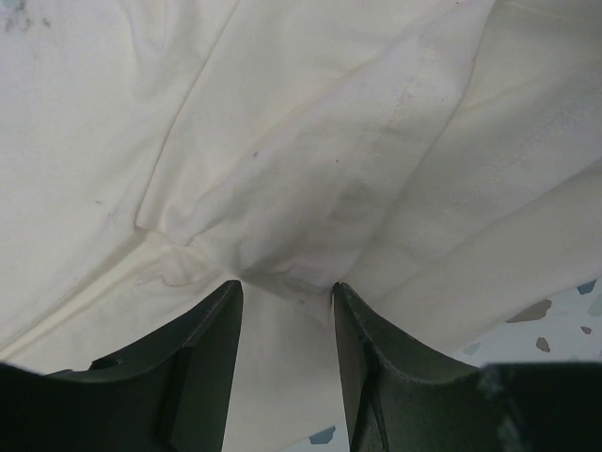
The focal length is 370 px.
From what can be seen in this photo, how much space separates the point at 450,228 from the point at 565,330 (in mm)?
75

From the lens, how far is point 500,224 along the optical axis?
163mm

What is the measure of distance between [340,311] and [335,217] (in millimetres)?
44

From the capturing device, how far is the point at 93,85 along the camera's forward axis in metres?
0.164

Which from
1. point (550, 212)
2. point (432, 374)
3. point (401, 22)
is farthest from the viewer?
point (550, 212)

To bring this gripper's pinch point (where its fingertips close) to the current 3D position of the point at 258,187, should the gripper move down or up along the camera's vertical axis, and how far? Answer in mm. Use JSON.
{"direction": "up", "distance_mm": 41}

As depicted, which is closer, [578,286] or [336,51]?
[336,51]

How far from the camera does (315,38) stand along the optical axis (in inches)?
5.73

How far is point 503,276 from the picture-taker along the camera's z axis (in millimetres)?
167

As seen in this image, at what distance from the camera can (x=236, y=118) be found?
0.512ft

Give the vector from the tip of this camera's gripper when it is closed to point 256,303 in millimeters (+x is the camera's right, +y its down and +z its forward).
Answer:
(-17, 12, 32)

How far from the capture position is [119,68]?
159 mm

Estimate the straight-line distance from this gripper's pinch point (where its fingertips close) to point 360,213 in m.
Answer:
0.043

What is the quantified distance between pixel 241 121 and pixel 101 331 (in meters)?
0.132

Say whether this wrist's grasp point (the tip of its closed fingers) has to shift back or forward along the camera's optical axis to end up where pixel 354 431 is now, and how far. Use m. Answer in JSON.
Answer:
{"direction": "back", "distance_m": 0.058}

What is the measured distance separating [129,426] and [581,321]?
0.193m

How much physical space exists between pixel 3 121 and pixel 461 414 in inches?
8.68

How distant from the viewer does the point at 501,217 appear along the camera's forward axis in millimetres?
159

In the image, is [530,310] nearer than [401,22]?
No

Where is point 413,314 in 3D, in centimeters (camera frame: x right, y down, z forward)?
(5.1, 4.1, 17.5)

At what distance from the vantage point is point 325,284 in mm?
162

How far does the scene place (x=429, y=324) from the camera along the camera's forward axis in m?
0.175

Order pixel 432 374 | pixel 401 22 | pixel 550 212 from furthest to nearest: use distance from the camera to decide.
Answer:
1. pixel 550 212
2. pixel 401 22
3. pixel 432 374

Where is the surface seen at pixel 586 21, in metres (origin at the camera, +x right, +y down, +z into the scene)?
(0.102, -0.076, 0.133)

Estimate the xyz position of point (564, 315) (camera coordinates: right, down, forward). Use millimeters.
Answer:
(120, 40, 169)

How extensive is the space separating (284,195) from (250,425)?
0.426 ft

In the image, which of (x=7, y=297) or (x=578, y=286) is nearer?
(x=578, y=286)
